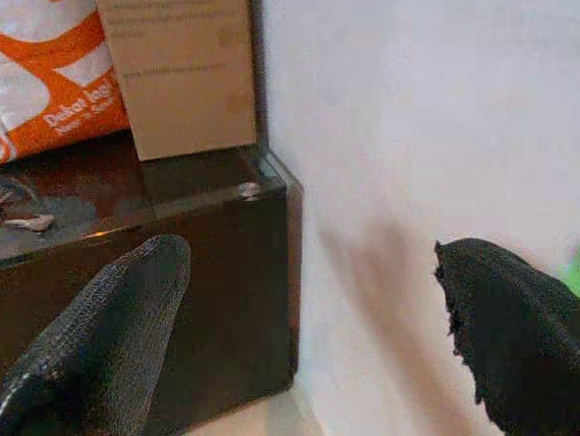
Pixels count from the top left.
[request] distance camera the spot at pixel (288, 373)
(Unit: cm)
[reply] ~82.9cm
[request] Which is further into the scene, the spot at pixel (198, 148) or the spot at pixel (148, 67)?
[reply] The spot at pixel (198, 148)
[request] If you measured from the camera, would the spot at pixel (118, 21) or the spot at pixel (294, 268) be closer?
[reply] The spot at pixel (118, 21)
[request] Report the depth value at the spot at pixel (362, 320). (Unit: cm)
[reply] ~49.1cm
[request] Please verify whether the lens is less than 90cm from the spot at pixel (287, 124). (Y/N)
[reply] Y
